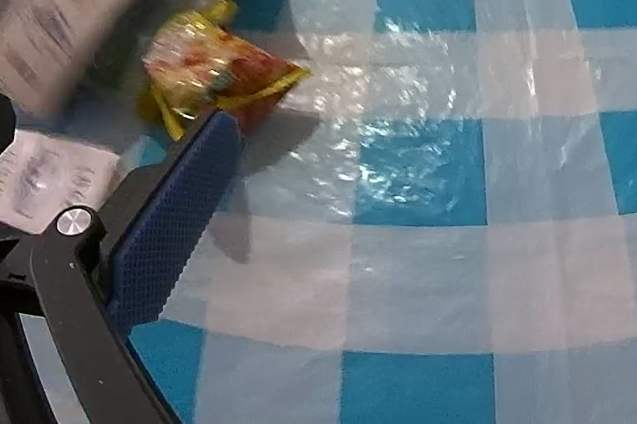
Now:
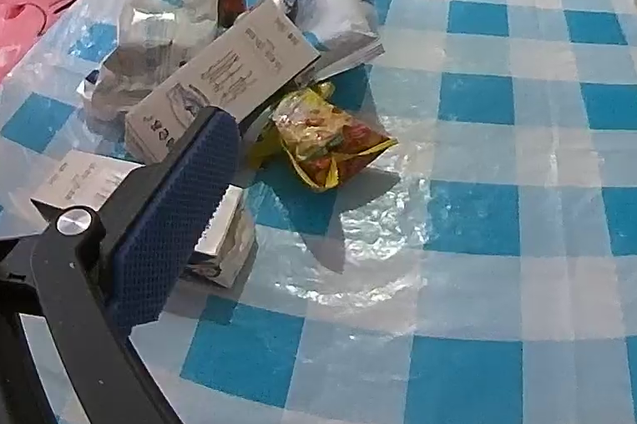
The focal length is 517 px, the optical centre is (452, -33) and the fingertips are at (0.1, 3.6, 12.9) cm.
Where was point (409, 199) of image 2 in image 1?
[336, 150]
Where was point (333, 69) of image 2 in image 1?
out of view
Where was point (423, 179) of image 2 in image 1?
[354, 118]
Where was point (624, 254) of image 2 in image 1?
[636, 211]
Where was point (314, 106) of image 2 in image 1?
[197, 36]
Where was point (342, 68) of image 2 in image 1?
out of view
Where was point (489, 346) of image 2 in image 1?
[448, 362]
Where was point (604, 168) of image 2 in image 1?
[602, 84]
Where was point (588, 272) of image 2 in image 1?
[585, 243]
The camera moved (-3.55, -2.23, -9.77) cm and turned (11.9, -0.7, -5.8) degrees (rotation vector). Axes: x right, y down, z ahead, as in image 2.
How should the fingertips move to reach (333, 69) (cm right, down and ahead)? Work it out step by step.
Match in image 1: out of view, so can't triangulate
Estimated depth ≈ 35.8 cm
Right of the camera ≈ -8.5 cm
Down from the camera ≈ 7.3 cm
Offset = (right, down, depth) - fingertips = (-8.5, 7.3, 35.8) - (0.1, 3.6, 12.9) = (-8.6, 3.7, 22.9) cm
Between the fingers? no
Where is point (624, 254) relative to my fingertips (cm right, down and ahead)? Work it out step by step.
Match in image 1: (636, 211)
Lens distortion: too large to triangulate
Estimated depth ≈ 26.8 cm
Right of the camera ≈ 10.6 cm
Down from the camera ≈ 17.5 cm
Offset = (right, down, depth) - fingertips = (10.6, 17.5, 26.8) - (0.1, 3.6, 12.9) = (10.5, 13.9, 13.9) cm
Between the fingers? no
